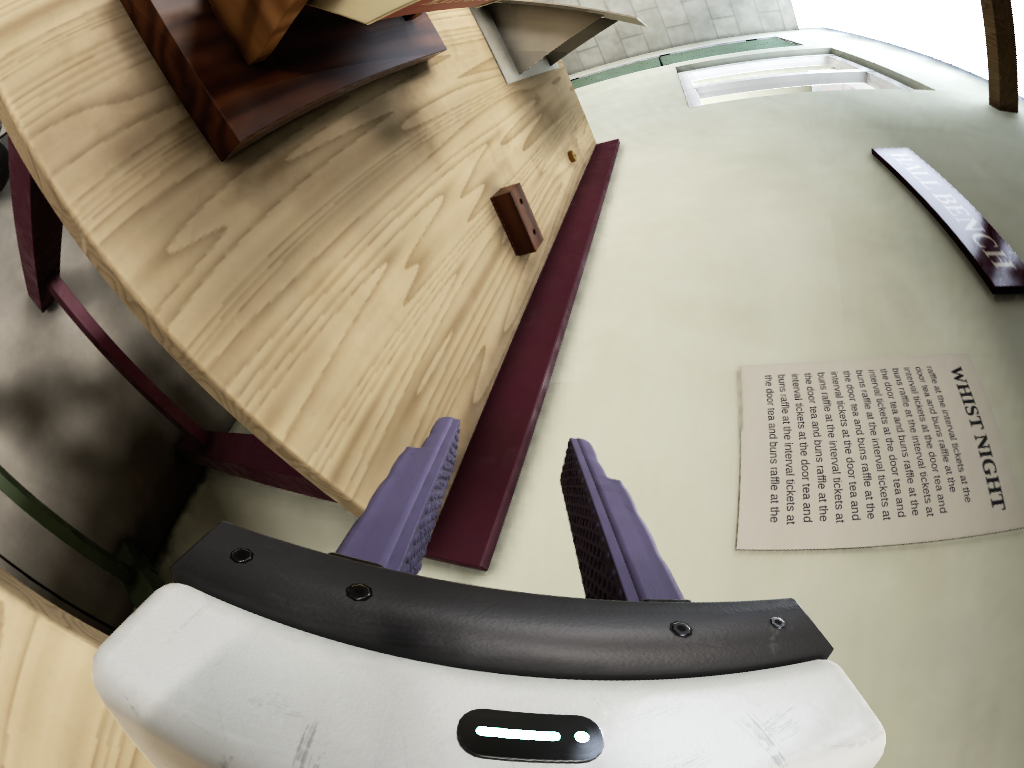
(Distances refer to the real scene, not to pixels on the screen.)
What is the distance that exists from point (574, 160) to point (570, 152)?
0.84 inches

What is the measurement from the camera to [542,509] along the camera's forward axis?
41.7 centimetres

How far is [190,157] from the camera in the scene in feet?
0.696

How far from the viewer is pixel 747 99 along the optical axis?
1.043 meters

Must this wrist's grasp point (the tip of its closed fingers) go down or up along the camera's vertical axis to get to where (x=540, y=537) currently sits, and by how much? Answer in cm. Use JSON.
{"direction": "down", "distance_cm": 11.7}

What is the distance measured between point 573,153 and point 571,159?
0.016 m

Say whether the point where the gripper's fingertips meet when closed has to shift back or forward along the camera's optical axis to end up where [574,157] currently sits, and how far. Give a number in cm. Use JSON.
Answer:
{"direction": "forward", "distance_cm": 67.3}

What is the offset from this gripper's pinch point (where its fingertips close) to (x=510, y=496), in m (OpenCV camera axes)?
(-0.001, 0.085, 0.228)

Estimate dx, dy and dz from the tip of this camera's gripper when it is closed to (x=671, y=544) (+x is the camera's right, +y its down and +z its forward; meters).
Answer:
(0.139, 0.107, 0.128)

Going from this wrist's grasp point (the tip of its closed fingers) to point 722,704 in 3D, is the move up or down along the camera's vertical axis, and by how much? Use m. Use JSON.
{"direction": "down", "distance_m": 0.016}

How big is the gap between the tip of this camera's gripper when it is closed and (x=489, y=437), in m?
0.288

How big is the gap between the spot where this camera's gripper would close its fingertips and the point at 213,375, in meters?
0.210

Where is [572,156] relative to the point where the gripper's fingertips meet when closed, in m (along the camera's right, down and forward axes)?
(0.140, -0.557, 0.669)

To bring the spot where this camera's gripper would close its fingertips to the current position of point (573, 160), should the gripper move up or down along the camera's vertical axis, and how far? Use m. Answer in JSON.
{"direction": "up", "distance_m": 0.551}

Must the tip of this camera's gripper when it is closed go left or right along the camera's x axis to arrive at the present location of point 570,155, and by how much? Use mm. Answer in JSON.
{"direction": "right", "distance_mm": 135}

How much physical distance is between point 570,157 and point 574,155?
0.77 inches

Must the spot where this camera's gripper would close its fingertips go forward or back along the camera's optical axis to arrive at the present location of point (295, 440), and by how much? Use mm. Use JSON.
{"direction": "forward", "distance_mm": 91}

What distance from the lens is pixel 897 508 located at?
0.798ft

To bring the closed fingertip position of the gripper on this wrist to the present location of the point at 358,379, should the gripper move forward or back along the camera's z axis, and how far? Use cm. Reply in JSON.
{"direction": "forward", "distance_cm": 15.2}

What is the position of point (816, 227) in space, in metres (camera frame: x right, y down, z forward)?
(0.476, -0.245, 0.512)
